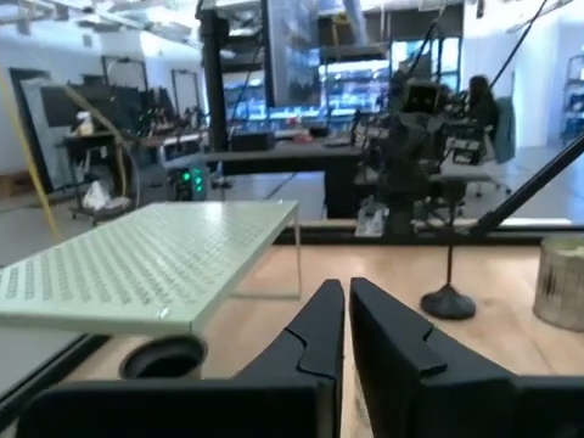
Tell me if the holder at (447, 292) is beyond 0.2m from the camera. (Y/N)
Y
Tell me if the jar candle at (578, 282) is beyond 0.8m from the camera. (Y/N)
N
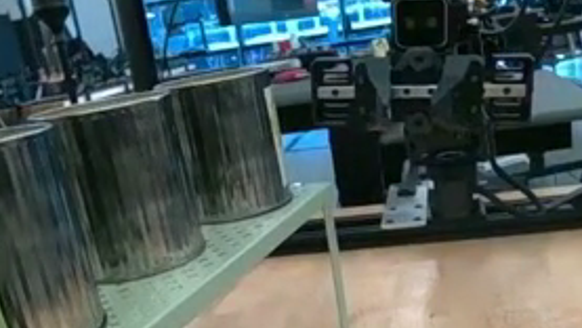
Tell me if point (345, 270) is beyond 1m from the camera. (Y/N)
N
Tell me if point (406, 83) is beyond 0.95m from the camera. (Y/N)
N
